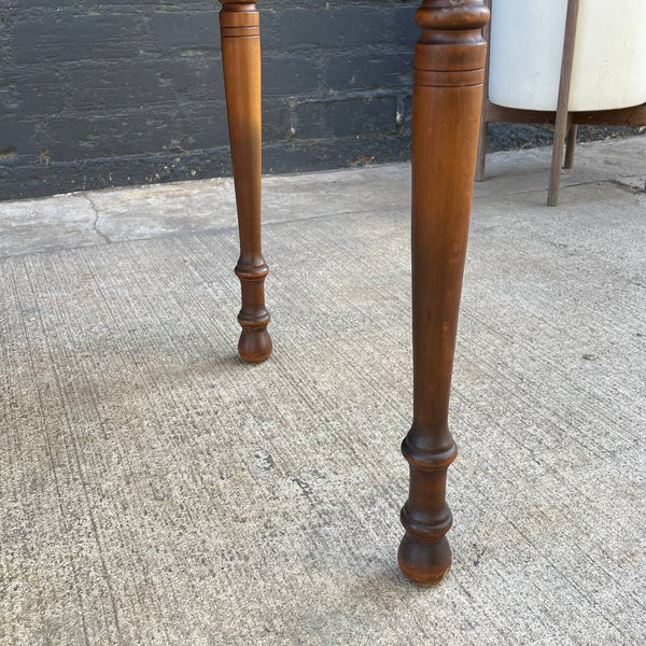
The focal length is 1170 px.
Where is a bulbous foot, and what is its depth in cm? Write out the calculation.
Pixel: (424, 560)
Opposite edges: (397, 553), (450, 566)
Span in pixels = √((450 - 397)² + (566 - 553)²) = 55 px
True span ≈ 4.0 cm
Distance from the camera = focal length × true span / span in pixels = 1170 × 4.0 / 55 = 85.1 cm
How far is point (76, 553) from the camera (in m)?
0.904
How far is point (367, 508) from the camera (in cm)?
94.9
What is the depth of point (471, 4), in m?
0.735
